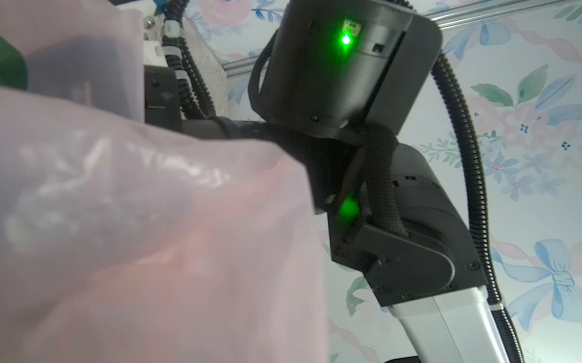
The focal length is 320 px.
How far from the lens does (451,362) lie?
0.234 m

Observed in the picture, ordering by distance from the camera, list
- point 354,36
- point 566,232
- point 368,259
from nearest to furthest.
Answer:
point 354,36 → point 368,259 → point 566,232

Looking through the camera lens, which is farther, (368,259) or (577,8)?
(577,8)

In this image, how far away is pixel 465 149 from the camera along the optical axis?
6.92 inches

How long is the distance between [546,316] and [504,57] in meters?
0.525

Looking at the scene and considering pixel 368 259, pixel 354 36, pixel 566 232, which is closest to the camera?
pixel 354 36

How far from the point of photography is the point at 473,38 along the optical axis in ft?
2.744

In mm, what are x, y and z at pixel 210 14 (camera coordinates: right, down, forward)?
(-182, -350, 665)

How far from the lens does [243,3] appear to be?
0.656m

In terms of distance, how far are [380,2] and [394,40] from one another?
0.015 m

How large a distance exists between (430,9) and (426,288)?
0.803 m

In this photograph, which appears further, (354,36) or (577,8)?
(577,8)

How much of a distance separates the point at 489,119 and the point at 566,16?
273 millimetres

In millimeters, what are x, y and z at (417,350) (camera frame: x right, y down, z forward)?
(78, 101, 231)

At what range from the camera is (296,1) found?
130mm

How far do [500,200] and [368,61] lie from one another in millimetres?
774

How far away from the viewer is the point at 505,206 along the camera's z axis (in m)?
0.780

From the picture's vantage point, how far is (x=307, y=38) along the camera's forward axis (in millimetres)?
129

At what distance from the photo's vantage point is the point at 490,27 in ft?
2.732

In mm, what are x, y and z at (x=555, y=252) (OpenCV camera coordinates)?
(519, 127, 757)

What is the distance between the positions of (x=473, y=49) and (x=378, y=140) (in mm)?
834

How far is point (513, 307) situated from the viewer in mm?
753
